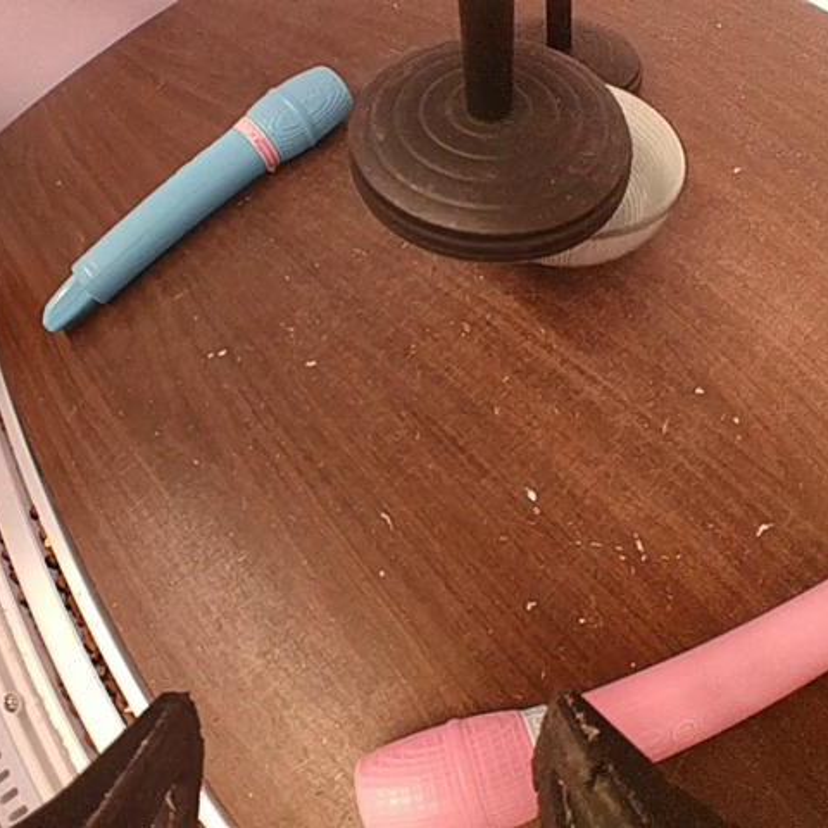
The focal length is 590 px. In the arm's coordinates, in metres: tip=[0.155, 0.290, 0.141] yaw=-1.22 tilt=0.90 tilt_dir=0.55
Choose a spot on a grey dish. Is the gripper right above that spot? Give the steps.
Grey dish: pixel (646, 169)
Where the gripper would land: (447, 699)
Error right in the picture ≈ 0.111 m
Error up in the picture ≈ 0.198 m
Picture right, in the arm's axes = (cos(yaw), sin(yaw)) = (cos(-1.22), sin(-1.22)) = (0.344, -0.939)
Picture up, in the arm's axes = (-sin(yaw), cos(yaw)) = (0.939, 0.344)
Move = error right · picture right + error up · picture up = 0.111 · (0.344, -0.939) + 0.198 · (0.939, 0.344) = (0.224, -0.036) m
Target = tip + move = (0.155, 0.290) + (0.224, -0.036) = (0.379, 0.254) m
Length of the move = √(0.224² + (-0.036)²) = 0.227 m
Lined up (within 0.02 m)? 0.227 ≥ 0.02, so no
